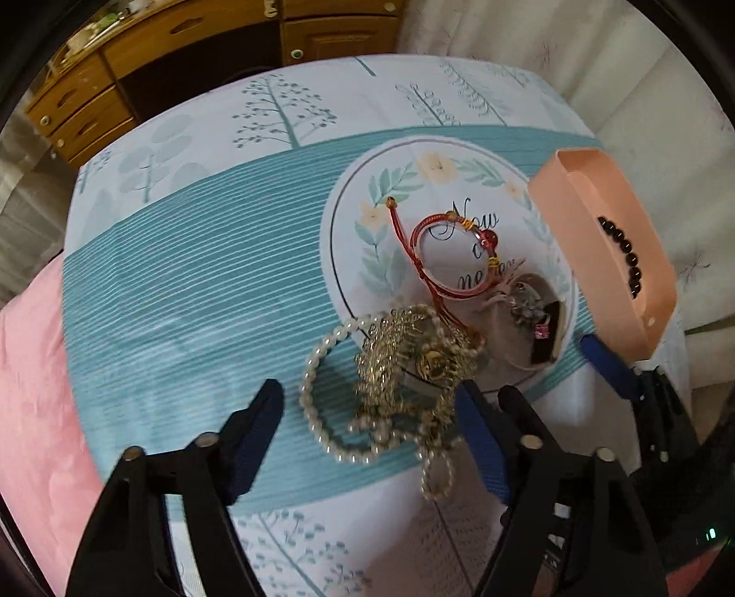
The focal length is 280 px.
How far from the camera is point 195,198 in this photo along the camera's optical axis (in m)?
0.165

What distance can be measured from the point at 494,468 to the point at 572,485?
0.087ft

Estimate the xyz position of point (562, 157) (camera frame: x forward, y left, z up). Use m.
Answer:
(0.169, -0.166, 0.130)

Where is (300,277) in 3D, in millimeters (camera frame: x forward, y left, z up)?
(162, 38, 20)

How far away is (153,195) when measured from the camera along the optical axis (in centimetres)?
16.2

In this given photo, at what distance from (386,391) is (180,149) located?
0.247 meters

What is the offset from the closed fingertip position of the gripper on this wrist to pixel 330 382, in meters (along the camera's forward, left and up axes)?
(0.021, 0.019, -0.004)

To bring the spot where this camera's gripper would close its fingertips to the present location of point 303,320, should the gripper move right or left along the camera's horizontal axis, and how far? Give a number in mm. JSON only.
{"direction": "left", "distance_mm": 35}

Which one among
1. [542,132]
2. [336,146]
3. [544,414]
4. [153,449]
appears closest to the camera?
[153,449]

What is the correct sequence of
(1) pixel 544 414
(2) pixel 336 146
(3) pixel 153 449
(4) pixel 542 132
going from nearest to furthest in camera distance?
(3) pixel 153 449
(1) pixel 544 414
(2) pixel 336 146
(4) pixel 542 132

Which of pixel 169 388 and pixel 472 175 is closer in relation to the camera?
pixel 169 388

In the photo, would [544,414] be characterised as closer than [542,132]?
Yes

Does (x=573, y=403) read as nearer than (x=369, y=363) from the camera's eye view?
No

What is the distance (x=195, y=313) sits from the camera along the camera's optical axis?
0.150 m

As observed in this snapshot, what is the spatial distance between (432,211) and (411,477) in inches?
6.74

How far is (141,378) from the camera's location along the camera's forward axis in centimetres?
13.7

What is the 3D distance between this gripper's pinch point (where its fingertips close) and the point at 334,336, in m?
0.037

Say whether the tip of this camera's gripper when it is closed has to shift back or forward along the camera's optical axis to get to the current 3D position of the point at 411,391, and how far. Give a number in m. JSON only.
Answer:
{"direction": "forward", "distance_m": 0.025}

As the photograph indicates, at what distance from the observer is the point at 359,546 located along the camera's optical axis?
0.131 metres

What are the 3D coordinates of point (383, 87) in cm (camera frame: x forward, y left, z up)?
(20.7, -1.7, 21.5)

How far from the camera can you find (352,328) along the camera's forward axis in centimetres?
15.9

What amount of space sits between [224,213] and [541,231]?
0.239 m

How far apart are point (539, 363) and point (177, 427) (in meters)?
0.233

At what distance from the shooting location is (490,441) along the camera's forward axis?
0.254 ft

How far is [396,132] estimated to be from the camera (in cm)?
19.4

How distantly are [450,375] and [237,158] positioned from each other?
0.210m

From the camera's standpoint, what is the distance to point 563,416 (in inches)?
6.37
